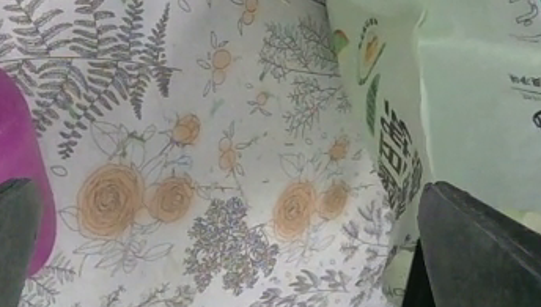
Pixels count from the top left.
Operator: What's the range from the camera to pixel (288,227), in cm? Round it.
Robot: 46 cm
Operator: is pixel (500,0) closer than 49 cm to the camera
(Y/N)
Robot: Y
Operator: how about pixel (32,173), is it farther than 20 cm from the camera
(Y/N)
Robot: Y
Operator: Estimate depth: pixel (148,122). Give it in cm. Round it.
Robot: 35 cm
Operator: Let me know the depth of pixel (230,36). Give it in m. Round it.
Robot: 0.38 m
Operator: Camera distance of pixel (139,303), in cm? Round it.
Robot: 38 cm
